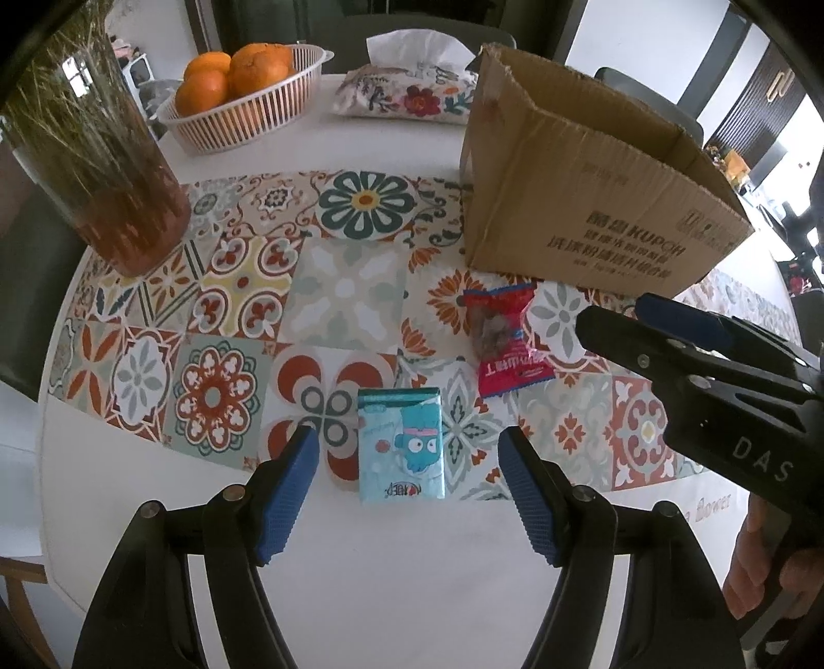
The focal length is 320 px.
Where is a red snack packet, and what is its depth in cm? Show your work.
Location: (510, 363)
Opposite edges: (501, 288), (517, 388)
Size in pixels = √((517 - 501)² + (388 - 288)²) = 101 px
Actual size ≈ 7.5 cm
Distance = focal length × actual size / size in pixels = 320 × 7.5 / 101 = 23.8 cm
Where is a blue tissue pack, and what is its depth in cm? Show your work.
Location: (399, 421)
Opposite edges: (398, 388), (402, 498)
Size in pixels = √((402 - 398)² + (498 - 388)²) = 110 px
Actual size ≈ 6.8 cm
Distance = focal length × actual size / size in pixels = 320 × 6.8 / 110 = 19.8 cm
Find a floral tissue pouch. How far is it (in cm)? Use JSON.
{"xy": [427, 93], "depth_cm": 29.1}
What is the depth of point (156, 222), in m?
0.22
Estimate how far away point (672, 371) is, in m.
0.07
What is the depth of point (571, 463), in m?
0.21
